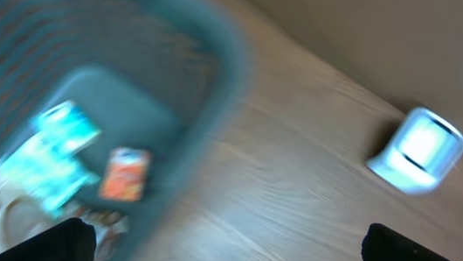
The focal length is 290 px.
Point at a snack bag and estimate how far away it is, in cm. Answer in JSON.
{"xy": [126, 171], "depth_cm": 42.0}
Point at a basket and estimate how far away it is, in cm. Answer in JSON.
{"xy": [113, 43], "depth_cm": 38.0}
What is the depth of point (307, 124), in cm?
54.5
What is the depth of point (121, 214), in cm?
42.5
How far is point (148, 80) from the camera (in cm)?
42.5
